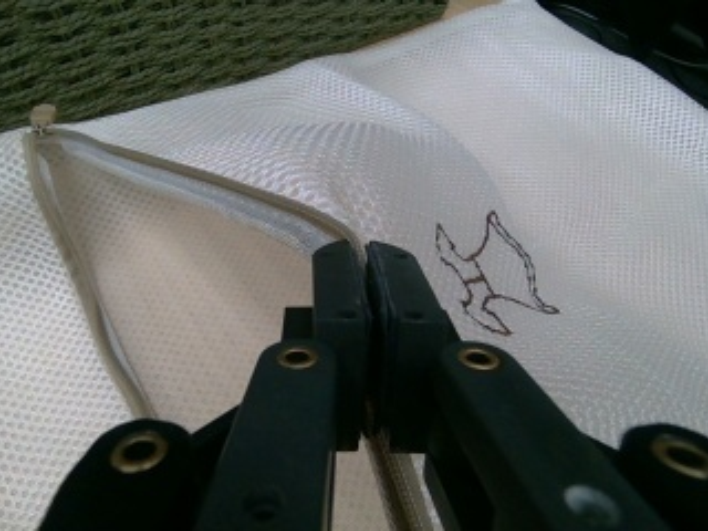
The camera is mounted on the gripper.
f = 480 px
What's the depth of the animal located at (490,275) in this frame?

25.4 cm

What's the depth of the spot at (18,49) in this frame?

20.7 cm

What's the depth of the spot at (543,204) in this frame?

29.0 cm

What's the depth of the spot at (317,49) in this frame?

32.9 cm

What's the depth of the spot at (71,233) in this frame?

21.9 cm

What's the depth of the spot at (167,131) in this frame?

25.4 cm

